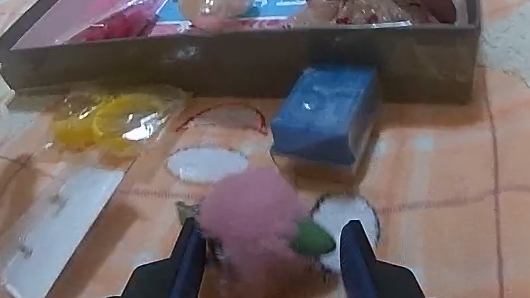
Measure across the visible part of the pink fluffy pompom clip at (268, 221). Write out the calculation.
Actual span ≈ 2.8 cm
Opposite edges: (217, 262), (298, 198)
Span in pixels = √((298 − 217)² + (262 − 198)²) = 103 px
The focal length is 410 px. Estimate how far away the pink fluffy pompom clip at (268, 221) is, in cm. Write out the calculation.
Distance = focal length × actual span / span in pixels = 410 × 2.8 / 103 = 11.1 cm
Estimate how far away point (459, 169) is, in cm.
13.7
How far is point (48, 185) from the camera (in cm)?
17.9
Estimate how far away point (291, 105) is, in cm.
15.0
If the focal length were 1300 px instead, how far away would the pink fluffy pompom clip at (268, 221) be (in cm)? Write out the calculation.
Distance = focal length × actual span / span in pixels = 1300 × 2.8 / 103 = 35.3 cm
